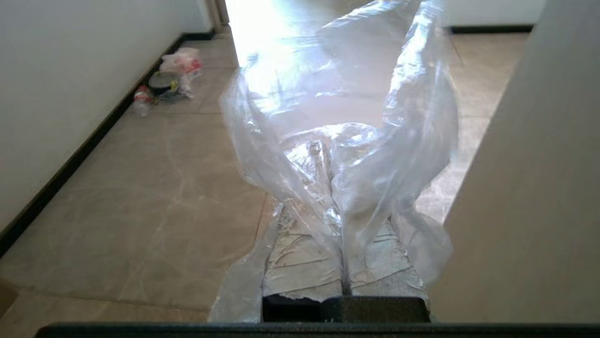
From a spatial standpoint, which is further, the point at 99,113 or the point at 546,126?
the point at 99,113

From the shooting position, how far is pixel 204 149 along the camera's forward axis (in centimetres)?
118.5

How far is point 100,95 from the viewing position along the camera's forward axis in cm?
127.7

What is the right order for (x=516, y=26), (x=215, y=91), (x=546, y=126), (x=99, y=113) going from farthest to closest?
(x=516, y=26) > (x=215, y=91) > (x=99, y=113) > (x=546, y=126)

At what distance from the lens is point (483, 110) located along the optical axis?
1.228 meters

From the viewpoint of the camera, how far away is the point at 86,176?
1.126m

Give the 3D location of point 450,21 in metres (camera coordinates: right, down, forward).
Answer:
(0.849, -0.840, 1.698)

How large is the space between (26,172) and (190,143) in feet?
1.713

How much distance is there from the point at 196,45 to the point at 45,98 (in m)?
0.997

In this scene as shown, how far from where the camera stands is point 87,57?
47.45 inches

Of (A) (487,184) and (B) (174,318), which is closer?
(A) (487,184)

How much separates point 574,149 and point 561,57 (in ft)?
0.192

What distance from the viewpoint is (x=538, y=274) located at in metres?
0.193

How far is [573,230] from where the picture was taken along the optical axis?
0.544ft

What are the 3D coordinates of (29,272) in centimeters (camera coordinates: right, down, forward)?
(-77.8, 29.3, 86.6)

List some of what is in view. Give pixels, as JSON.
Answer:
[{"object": "trash bag", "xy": [347, 127]}]

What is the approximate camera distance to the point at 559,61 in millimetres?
185

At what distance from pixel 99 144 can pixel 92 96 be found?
0.646ft
